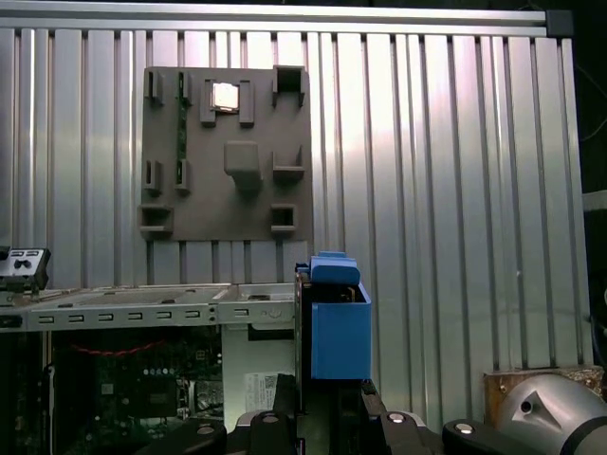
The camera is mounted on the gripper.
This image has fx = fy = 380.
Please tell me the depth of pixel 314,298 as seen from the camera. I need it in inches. 5
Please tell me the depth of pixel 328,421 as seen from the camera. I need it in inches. 5
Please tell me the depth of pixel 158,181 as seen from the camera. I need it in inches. 18
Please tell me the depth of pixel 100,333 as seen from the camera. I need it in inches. 12
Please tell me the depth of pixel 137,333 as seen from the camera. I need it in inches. 12
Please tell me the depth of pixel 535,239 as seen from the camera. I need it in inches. 20
